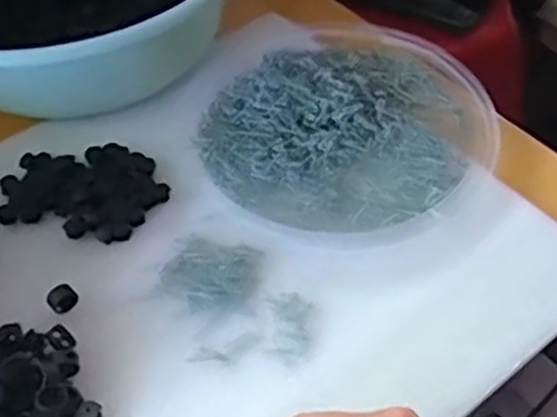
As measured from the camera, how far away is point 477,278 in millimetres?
502

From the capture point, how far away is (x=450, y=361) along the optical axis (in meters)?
0.470

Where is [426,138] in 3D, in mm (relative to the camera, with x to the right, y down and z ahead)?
(115, -54, 570)

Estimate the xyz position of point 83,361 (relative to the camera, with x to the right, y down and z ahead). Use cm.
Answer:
(-12.0, 9.5, 47.1)

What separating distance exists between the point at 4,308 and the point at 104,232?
0.082m

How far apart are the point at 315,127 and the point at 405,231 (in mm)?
112

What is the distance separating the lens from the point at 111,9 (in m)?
0.679

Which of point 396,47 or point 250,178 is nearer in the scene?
point 250,178

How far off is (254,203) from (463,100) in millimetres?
199

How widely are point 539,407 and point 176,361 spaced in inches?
18.46

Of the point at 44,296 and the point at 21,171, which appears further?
the point at 21,171

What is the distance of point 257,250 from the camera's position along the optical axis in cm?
51.6

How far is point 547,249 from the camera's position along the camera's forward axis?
0.512 meters

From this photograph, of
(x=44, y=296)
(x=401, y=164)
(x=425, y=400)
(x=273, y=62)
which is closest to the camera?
(x=425, y=400)

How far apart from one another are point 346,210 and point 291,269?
0.062 meters

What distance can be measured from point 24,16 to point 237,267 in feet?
1.139

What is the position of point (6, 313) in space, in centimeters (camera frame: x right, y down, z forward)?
(-17.7, 6.8, 49.6)

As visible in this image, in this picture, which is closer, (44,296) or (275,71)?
(44,296)

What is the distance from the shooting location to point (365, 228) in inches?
20.62

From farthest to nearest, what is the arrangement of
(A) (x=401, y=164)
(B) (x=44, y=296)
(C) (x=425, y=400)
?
(A) (x=401, y=164)
(B) (x=44, y=296)
(C) (x=425, y=400)

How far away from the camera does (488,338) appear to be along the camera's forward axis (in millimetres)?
477

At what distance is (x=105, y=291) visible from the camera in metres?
0.508

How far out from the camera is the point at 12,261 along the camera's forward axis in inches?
20.76
